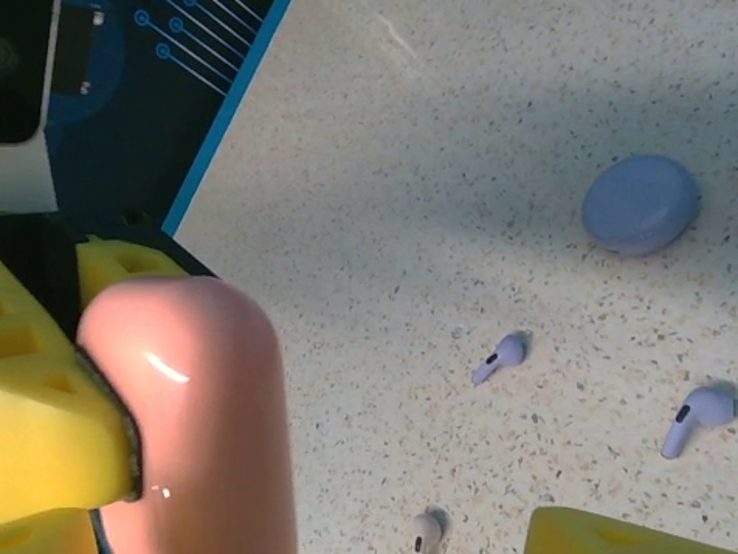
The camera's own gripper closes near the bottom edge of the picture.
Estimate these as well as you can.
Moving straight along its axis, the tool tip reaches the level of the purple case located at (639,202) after 20.2 centimetres.
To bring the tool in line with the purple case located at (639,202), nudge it right.
